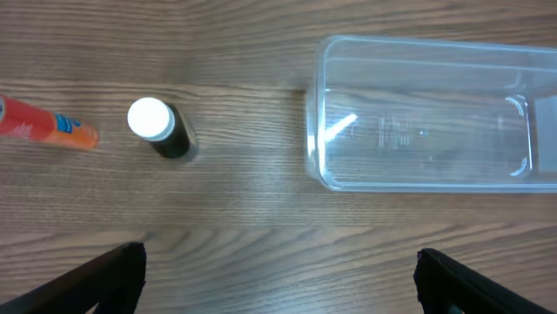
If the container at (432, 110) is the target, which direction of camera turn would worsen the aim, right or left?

left

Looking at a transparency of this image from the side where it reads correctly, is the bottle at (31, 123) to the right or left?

left

